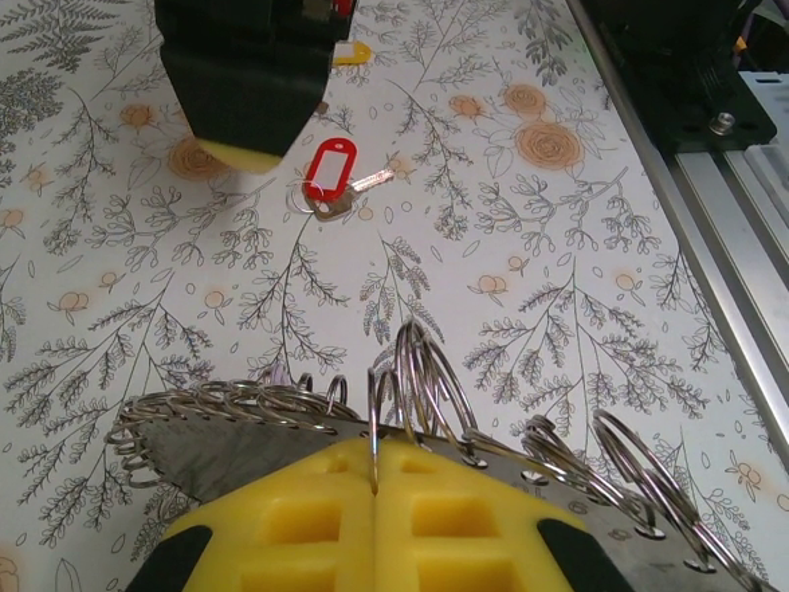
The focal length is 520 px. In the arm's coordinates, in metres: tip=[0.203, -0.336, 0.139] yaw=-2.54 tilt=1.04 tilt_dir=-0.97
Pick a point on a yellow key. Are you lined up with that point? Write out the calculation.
Yellow key: at (353, 53)
Where the gripper would land if lowered straight down: (375, 546)
Error right in the image ≈ -0.009 m
Error up in the image ≈ 0.296 m
Image right, in the arm's axes = (cos(yaw), sin(yaw)) = (cos(-2.54), sin(-2.54)) = (-0.824, -0.566)
Image up, in the arm's axes = (-sin(yaw), cos(yaw)) = (0.566, -0.824)
Move = error right × image right + error up × image up = -0.009 × (-0.824, -0.566) + 0.296 × (0.566, -0.824) = (0.175, -0.239) m
Goal = tip + move = (0.203, -0.336) + (0.175, -0.239) = (0.378, -0.575) m
Distance to move = √(0.175² + (-0.239)²) = 0.296 m
Lined up (within 0.02 m)? 0.296 ≥ 0.02, so no
